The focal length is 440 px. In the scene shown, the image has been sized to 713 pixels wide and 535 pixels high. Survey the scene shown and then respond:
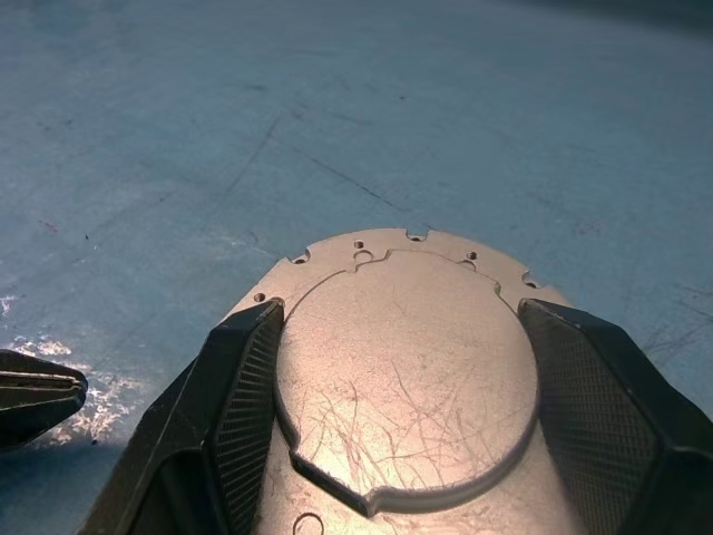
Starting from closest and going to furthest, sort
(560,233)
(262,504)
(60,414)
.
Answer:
1. (262,504)
2. (60,414)
3. (560,233)

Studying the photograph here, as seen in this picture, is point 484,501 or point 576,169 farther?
point 576,169

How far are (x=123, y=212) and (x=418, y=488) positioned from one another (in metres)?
0.171

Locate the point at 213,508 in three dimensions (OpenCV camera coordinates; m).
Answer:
(-0.020, 0.035, 0.064)

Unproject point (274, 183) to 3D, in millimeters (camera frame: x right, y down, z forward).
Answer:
(-37, -41, 208)

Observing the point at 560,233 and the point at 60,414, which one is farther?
the point at 560,233

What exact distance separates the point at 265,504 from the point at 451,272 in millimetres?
68

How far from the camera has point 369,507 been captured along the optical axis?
7.8cm

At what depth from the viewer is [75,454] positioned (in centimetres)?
12.1

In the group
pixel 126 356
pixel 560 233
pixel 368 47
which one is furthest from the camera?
pixel 368 47

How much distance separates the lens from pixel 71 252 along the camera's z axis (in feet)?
0.569

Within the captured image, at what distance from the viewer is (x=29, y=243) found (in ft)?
0.579

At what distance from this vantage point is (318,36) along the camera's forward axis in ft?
1.071

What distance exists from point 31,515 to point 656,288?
0.701ft

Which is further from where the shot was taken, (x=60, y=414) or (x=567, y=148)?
(x=567, y=148)

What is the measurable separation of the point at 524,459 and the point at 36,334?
0.504ft

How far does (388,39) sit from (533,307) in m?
0.289

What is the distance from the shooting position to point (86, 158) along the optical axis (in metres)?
0.216

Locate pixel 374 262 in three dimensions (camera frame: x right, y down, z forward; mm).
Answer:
(6, -2, 118)

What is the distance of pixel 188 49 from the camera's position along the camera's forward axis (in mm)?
306

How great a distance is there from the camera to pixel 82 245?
0.176 meters

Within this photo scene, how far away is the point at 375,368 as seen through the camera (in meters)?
0.095

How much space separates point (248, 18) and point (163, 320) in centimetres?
29.5
